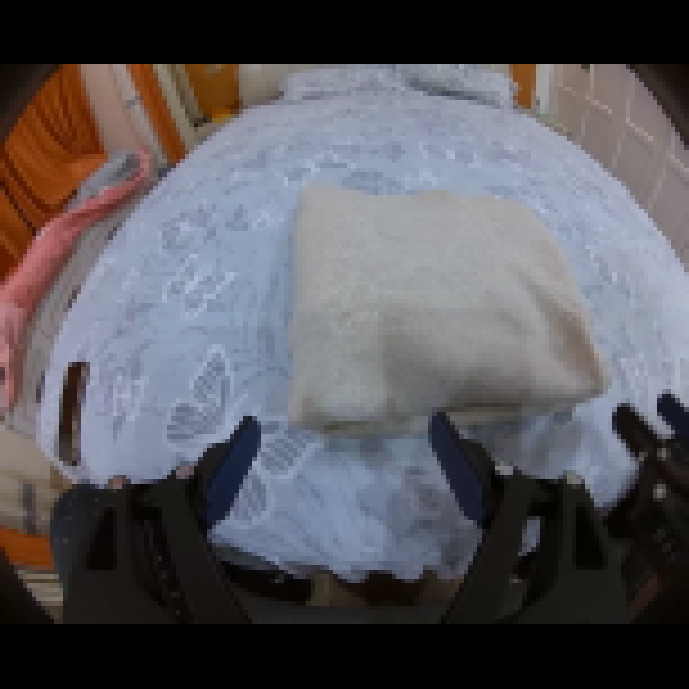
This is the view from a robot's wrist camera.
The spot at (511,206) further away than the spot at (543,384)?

yes

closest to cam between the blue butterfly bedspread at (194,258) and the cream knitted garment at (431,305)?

cream knitted garment

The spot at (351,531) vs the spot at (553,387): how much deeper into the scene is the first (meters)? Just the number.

0.031

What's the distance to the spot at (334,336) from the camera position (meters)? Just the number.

0.162

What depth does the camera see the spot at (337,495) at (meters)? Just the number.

0.180

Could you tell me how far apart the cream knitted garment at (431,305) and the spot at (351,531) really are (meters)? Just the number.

0.174

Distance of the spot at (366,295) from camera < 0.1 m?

no

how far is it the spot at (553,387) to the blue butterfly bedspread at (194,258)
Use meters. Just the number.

0.442

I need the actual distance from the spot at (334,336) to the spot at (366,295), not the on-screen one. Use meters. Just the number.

0.032

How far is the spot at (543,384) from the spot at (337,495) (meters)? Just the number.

0.168

